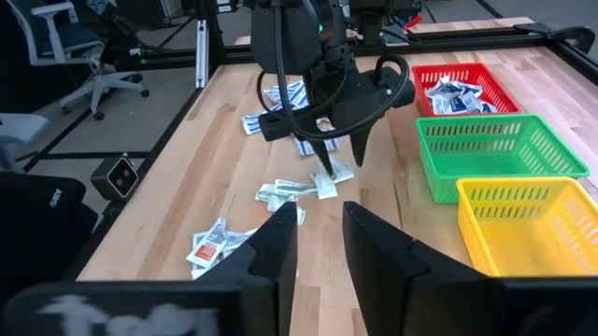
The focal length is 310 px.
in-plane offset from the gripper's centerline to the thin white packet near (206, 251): 11 cm left, 15 cm down
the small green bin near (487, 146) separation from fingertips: 39 cm
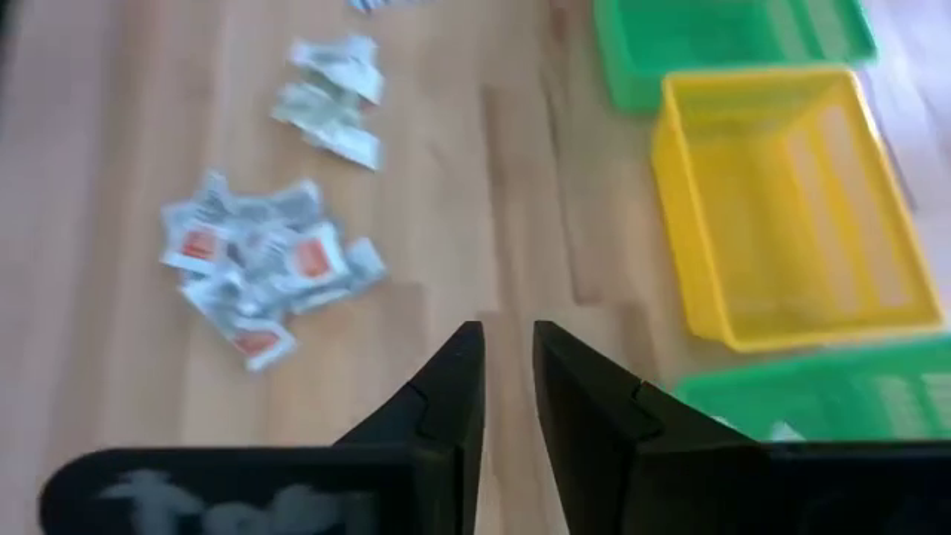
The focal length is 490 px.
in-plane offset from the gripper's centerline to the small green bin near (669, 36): 13 cm right, 9 cm up
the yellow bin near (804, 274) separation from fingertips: 27 cm
